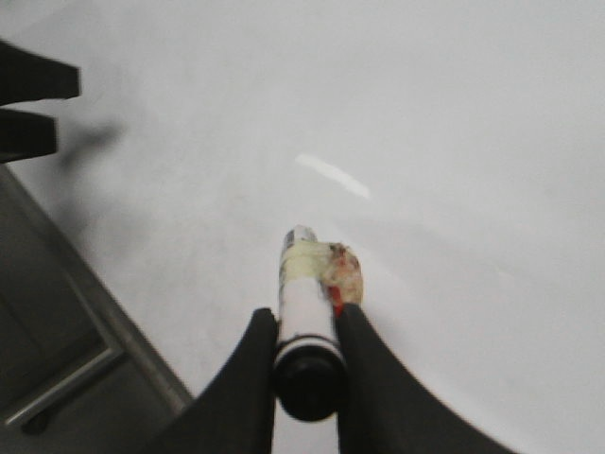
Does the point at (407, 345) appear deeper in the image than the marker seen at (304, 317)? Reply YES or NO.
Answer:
YES.
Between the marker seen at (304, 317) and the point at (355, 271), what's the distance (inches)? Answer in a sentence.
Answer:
The segment joining the marker seen at (304, 317) and the point at (355, 271) has a length of 1.6 in.
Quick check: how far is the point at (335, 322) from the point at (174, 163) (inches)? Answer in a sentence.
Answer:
From the point at (335, 322) to the point at (174, 163) it is 11.1 in.
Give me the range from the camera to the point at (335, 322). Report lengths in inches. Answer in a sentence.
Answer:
The estimated depth of the point at (335, 322) from the camera is 4.1 in.
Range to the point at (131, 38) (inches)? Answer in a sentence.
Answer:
From the viewpoint of this photo, the point at (131, 38) is 16.5 in away.
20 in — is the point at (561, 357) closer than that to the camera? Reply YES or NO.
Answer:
YES.
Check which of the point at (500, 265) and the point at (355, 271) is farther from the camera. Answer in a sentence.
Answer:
Looking at the point at (500, 265) and the point at (355, 271), the one further back is the point at (500, 265).
